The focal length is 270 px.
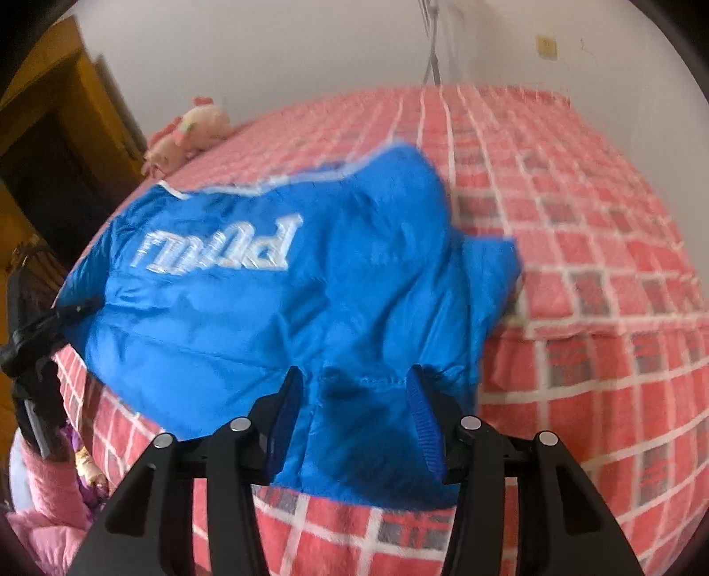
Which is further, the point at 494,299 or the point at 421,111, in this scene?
the point at 421,111

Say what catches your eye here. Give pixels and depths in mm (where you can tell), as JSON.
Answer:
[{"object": "bed", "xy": [598, 222]}, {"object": "pink plush toy", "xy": [191, 133], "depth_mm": 578}]

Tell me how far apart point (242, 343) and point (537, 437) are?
15.5 centimetres

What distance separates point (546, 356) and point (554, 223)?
142 millimetres

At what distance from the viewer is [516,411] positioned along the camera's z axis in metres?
0.134

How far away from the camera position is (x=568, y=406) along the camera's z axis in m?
0.123

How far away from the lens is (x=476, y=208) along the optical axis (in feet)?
0.773

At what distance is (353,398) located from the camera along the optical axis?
0.132m

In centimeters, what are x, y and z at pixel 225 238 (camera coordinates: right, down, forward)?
(-11.5, -5.6, 21.9)

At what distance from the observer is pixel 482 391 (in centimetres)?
14.8

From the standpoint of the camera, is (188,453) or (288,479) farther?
(288,479)

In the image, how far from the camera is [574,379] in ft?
0.425

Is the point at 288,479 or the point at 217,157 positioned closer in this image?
the point at 288,479

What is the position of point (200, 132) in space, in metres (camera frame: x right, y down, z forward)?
(-0.458, -0.504, 0.596)

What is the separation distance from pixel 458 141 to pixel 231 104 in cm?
131.8

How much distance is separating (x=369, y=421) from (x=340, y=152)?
0.375 m

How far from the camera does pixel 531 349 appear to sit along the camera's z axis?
0.151 metres

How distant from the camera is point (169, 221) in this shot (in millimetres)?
267
